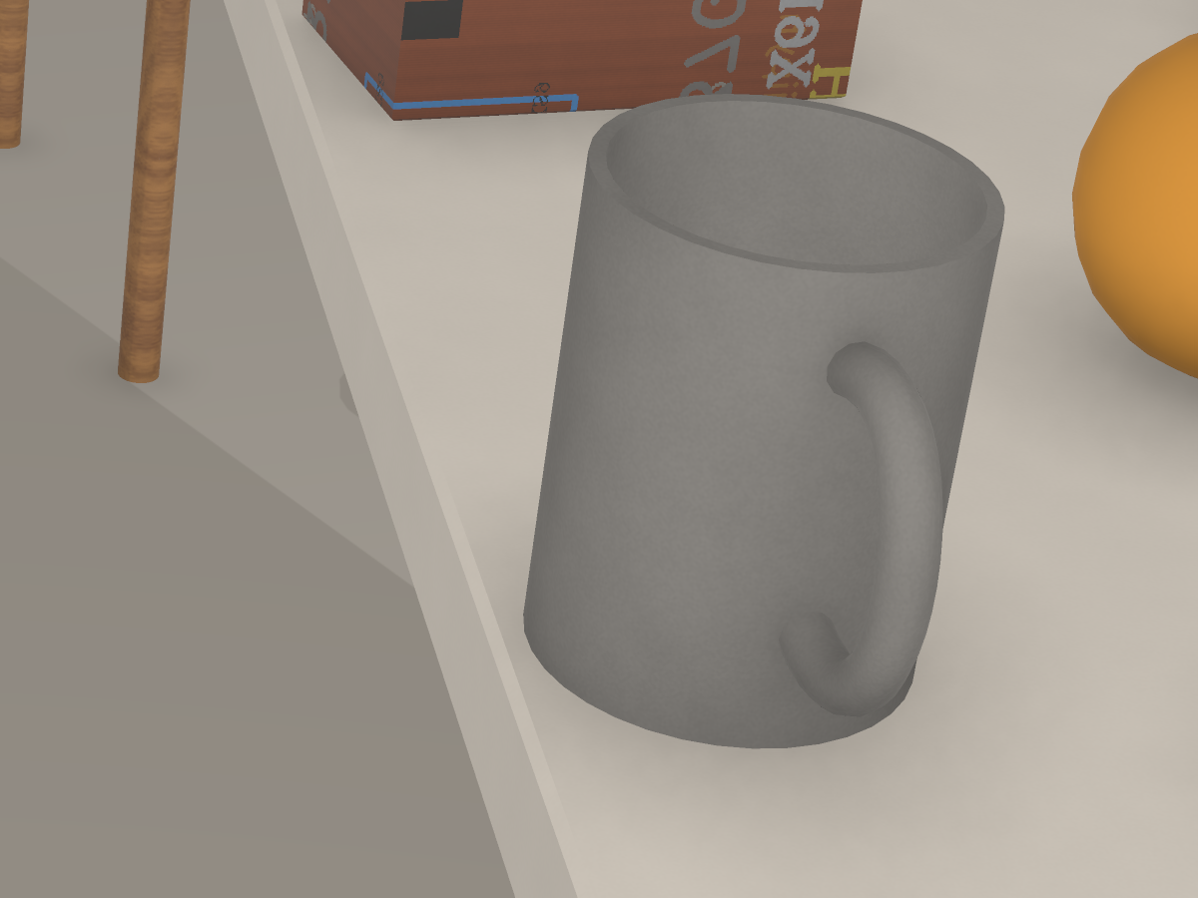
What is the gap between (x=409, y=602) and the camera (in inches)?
91.88

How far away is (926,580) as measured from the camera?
59.2 cm

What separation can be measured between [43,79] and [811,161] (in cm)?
236.2

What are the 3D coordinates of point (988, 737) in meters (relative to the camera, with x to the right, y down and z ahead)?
(0.068, 0.051, 0.659)

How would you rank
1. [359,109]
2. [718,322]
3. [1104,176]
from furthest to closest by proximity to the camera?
[359,109] → [1104,176] → [718,322]

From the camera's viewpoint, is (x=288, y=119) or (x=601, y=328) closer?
(x=601, y=328)

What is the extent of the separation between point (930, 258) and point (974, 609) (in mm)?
106

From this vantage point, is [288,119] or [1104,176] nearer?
[1104,176]

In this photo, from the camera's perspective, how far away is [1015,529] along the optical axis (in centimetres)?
72.8

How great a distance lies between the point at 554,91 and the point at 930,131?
9.3 centimetres

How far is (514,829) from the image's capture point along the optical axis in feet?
2.125

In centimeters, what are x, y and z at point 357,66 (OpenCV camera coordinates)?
(-5.6, -8.9, 87.8)

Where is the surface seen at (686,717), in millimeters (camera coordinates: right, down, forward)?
(15, 46, 643)

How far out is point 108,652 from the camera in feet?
7.341

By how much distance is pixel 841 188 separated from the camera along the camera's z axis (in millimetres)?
668

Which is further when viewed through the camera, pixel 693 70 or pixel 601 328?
pixel 693 70

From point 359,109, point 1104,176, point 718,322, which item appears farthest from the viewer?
point 359,109

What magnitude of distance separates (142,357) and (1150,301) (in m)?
1.814

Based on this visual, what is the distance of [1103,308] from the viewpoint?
31.06 inches

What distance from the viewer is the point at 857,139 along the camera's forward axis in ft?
2.174

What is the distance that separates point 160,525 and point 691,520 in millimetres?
1775

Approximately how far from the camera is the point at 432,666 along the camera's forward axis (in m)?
2.271

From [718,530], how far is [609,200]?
2.28 inches
